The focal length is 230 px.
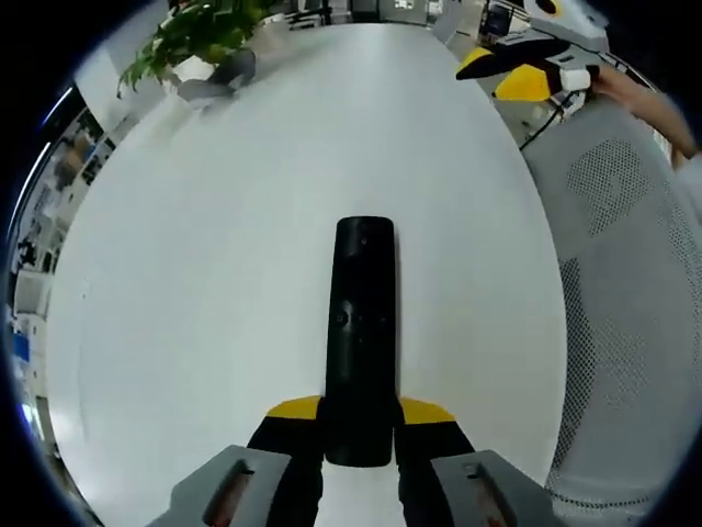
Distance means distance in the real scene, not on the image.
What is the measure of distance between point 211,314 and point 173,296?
0.051m

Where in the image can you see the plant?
(197, 27)

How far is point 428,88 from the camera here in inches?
9.63

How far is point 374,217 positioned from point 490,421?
0.153m

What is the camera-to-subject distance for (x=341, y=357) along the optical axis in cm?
11.2

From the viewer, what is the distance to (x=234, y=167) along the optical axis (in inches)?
7.68

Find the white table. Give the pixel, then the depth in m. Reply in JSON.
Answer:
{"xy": [219, 253], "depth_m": 0.162}

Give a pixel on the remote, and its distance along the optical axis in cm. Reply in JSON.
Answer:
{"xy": [363, 329], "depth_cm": 11.5}

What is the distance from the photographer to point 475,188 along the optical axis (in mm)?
175

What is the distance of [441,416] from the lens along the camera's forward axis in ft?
0.265

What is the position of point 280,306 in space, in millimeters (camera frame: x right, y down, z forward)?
(-55, 17, 147)

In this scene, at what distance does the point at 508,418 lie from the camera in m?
0.115

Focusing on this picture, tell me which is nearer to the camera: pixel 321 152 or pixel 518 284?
pixel 518 284

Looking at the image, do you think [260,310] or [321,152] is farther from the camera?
[321,152]

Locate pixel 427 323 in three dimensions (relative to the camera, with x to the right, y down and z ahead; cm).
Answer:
(4.1, 2.6, 14.1)

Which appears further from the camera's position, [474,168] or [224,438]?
[474,168]

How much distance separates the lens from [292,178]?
18.3 centimetres

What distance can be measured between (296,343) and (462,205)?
0.161 meters

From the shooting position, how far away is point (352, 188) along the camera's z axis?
0.176m

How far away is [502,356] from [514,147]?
9.42 inches
